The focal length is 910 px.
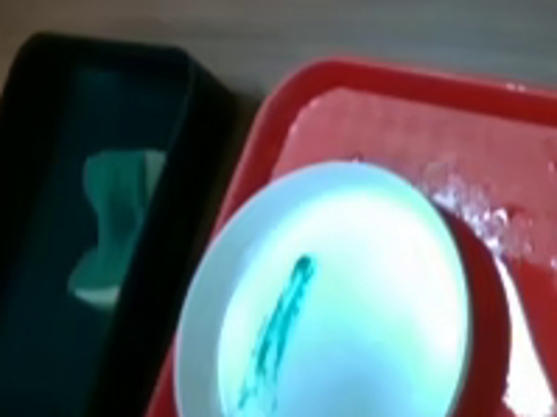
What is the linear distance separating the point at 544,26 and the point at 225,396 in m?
0.259

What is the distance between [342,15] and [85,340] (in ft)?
0.841

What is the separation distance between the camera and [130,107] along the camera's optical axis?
63.9 centimetres

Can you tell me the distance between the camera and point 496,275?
0.420 meters

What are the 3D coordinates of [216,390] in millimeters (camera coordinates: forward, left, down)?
(513, 32, 101)

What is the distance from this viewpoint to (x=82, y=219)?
641 mm

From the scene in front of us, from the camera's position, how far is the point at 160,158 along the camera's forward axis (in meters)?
0.575

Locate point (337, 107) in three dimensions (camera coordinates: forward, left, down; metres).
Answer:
(0.518, -0.035, -0.055)

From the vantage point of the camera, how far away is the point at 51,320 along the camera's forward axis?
2.076 feet

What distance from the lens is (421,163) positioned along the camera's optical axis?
1.537 ft

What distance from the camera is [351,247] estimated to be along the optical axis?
1.572 feet

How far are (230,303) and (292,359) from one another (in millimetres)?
54

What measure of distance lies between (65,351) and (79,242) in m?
0.072

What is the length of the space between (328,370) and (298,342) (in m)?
0.026

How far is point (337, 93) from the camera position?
52.1 cm

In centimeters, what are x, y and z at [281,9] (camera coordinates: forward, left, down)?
(57.7, -0.5, -11.9)

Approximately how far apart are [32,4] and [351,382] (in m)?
0.441

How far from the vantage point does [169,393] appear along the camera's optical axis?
53.3 centimetres
